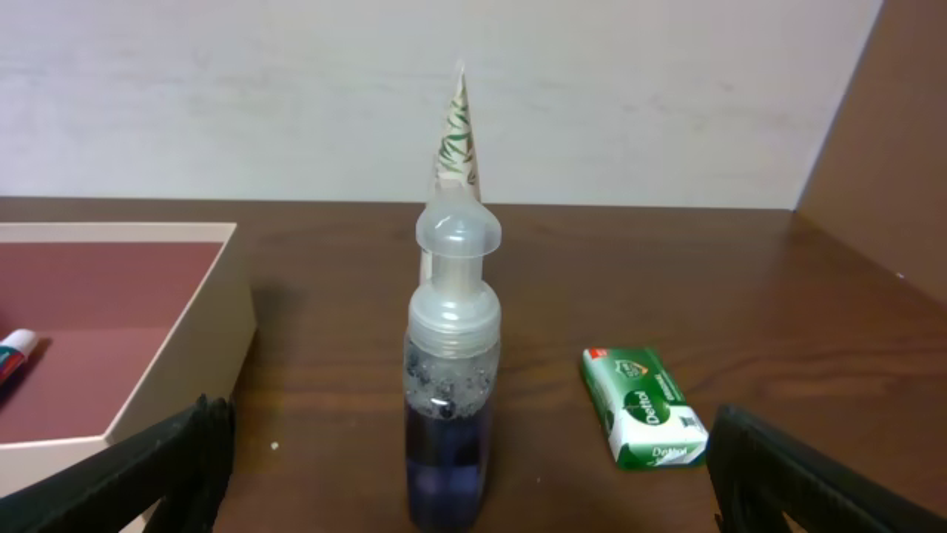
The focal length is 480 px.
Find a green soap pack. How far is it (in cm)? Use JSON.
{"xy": [656, 431], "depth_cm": 28.2}
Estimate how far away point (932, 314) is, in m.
0.464
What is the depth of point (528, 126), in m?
0.578
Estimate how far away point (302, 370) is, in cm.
34.4
